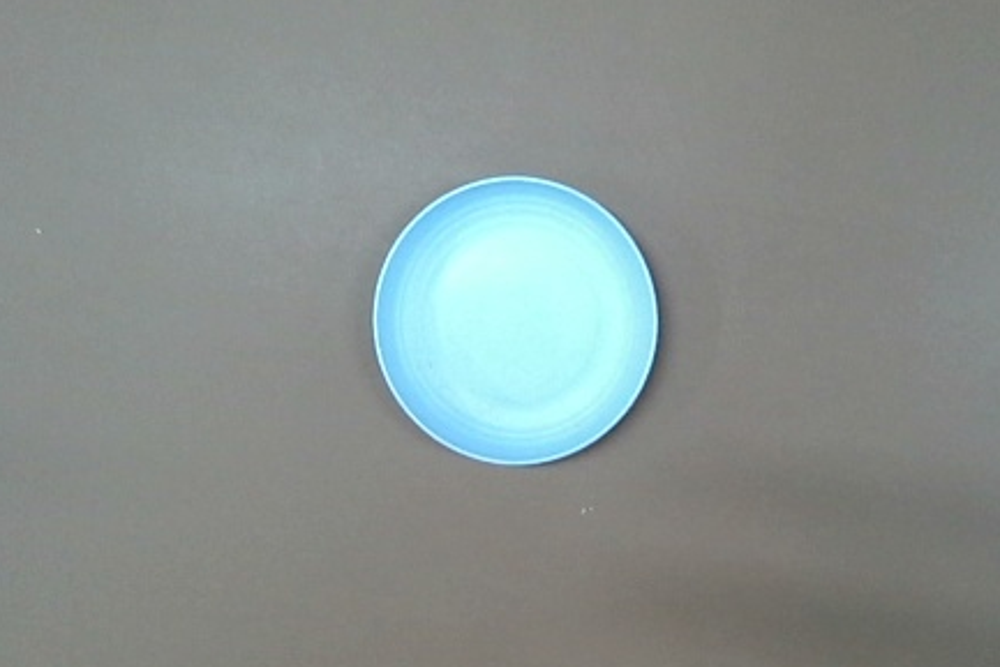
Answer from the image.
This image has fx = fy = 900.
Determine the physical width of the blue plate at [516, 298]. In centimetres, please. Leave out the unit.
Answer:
19.7
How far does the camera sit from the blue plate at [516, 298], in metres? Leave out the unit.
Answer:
0.638
